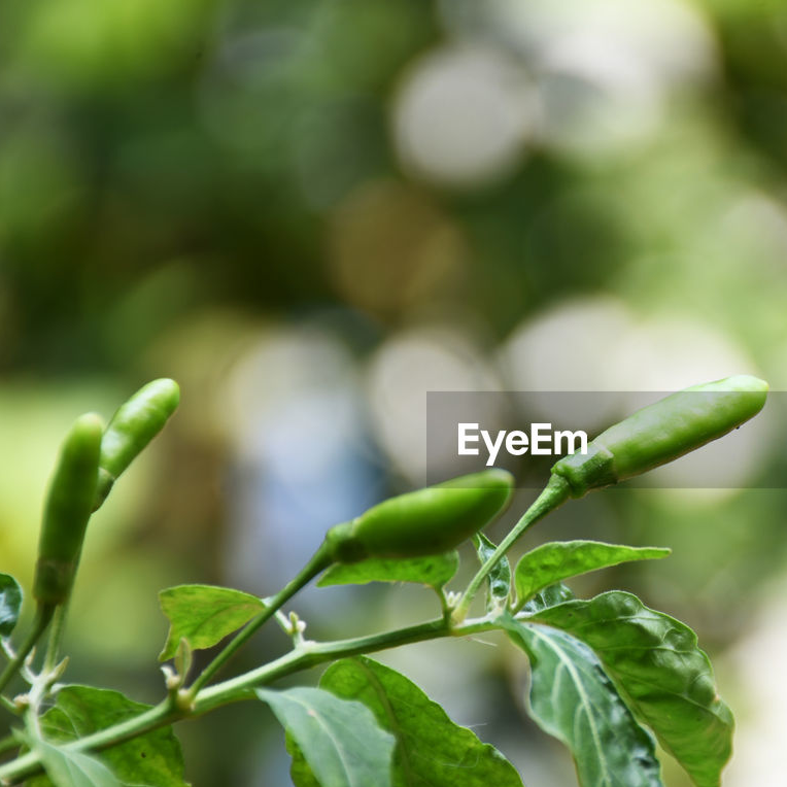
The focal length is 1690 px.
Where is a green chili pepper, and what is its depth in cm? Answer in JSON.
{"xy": [661, 433], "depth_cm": 22.5}
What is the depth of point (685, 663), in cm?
23.0
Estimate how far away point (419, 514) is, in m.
0.200
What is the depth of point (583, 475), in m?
0.228
